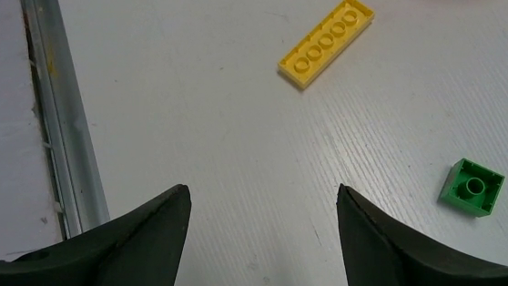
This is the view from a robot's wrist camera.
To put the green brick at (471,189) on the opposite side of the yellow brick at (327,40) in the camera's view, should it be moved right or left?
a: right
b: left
b
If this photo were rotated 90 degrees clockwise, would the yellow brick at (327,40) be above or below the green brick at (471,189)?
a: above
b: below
a
